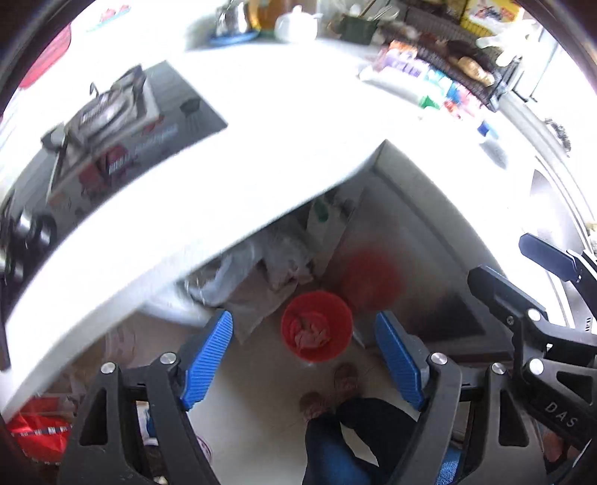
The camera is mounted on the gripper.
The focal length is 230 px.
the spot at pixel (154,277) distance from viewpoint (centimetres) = 15.4
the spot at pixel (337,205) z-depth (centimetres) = 40.3
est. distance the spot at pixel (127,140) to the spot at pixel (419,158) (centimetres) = 32.3
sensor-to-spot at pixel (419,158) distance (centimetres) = 20.0
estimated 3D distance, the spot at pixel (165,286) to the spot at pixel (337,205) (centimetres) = 31.6
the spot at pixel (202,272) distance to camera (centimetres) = 39.2
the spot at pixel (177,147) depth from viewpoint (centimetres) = 18.1
